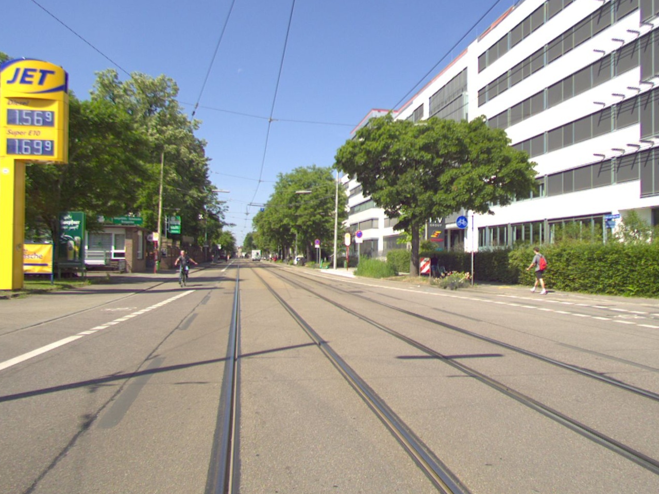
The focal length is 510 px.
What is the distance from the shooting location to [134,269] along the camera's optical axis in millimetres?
40880

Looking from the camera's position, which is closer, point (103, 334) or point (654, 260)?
point (103, 334)

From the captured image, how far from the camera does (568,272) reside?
20.4 metres

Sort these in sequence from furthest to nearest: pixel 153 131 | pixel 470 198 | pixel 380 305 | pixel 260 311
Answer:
pixel 153 131 → pixel 470 198 → pixel 380 305 → pixel 260 311

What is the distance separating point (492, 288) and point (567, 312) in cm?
1027

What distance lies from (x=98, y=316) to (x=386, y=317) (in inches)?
296

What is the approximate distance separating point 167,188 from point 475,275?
35.3 m

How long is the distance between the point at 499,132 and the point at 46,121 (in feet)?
65.7

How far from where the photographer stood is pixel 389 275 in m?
33.5

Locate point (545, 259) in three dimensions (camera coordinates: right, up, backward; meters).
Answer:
(8.46, -0.49, -19.55)

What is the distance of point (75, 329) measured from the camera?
11.4 m

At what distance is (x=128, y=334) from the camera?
10313 mm

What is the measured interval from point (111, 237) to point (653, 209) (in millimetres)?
35926

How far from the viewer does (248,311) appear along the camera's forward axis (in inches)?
568

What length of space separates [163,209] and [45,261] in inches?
1180

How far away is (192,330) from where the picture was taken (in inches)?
425

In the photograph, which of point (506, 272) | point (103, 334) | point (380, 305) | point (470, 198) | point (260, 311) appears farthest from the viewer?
point (506, 272)

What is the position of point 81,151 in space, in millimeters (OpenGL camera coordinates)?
(-13218, 4962, -28475)

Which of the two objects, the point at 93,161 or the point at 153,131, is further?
the point at 153,131

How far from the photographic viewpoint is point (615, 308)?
14574 millimetres

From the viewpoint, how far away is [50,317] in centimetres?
1383

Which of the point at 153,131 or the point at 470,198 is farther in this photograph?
the point at 153,131

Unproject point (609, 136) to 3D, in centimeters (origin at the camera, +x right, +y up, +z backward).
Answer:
(1666, 638, -2938)
